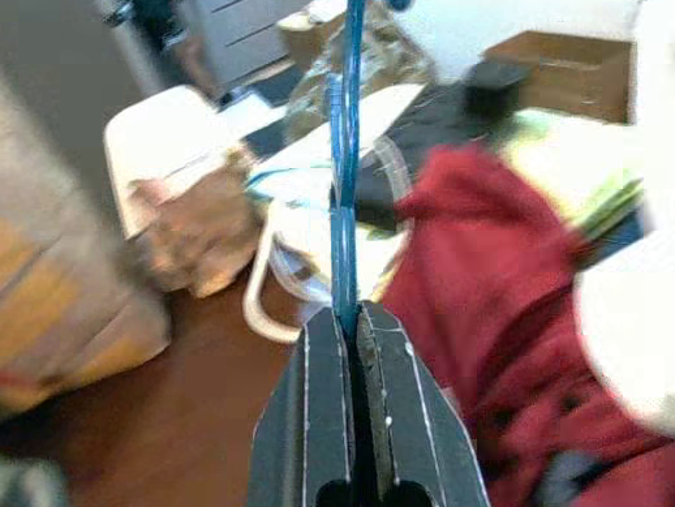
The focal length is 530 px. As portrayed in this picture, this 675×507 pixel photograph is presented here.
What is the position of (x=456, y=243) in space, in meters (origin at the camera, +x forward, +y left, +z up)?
(0.276, -0.061, 0.006)

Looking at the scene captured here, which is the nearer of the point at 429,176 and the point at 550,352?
the point at 550,352

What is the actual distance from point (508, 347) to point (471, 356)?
0.057 ft

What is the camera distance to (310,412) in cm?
7.5

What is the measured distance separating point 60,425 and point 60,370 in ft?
0.145

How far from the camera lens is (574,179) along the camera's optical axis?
38.5 cm

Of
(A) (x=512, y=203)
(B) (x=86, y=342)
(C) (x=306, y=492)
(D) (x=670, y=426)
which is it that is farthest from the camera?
(B) (x=86, y=342)

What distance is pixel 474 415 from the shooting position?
0.249 metres

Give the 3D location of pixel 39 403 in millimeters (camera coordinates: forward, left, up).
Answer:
(415, 236, -119)

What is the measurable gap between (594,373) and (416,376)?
0.159 m

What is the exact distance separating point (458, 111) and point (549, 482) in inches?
12.37

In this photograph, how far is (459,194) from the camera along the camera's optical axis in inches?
11.59

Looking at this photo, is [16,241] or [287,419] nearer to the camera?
[287,419]

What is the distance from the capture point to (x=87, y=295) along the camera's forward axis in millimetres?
395

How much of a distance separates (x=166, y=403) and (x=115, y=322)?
7.7cm

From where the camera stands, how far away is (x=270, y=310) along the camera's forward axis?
436 mm

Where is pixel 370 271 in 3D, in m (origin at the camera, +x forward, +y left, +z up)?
(0.368, -0.022, -0.012)

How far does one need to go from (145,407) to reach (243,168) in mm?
222

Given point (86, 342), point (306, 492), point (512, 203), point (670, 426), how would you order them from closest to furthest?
point (306, 492) → point (670, 426) → point (512, 203) → point (86, 342)

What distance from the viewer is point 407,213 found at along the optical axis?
1.030 ft

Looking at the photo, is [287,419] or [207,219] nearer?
[287,419]

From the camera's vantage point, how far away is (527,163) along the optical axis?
1.345ft

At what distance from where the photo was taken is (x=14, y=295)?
1.174ft
